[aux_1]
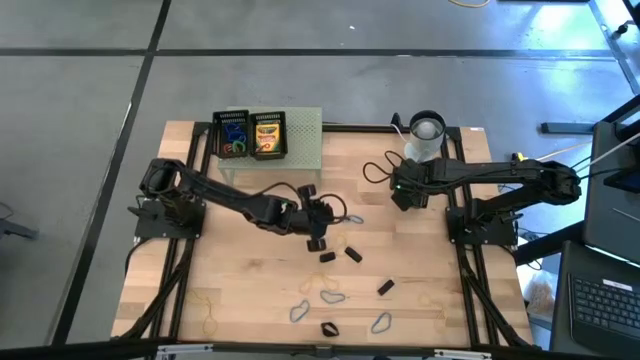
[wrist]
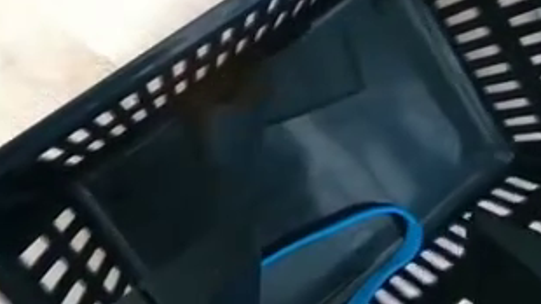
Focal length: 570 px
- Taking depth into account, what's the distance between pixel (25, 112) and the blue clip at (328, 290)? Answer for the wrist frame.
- ~10.9 cm
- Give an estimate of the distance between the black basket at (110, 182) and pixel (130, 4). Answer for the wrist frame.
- Estimated: 5.3 cm.
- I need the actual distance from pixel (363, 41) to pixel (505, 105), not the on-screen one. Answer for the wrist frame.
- approx 5.4 cm
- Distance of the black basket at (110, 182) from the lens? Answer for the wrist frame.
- Its depth is about 17.1 cm.
